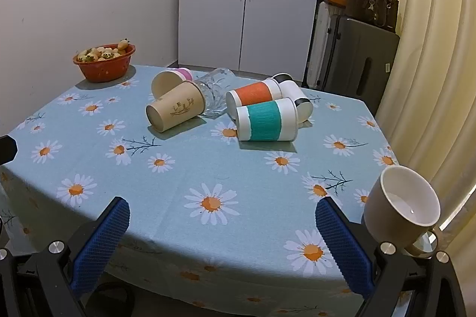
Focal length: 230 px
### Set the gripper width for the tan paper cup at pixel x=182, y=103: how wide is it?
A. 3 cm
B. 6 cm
B

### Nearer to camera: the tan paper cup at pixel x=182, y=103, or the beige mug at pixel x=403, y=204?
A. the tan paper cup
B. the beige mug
B

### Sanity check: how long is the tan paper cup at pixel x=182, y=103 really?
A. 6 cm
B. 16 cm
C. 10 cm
C

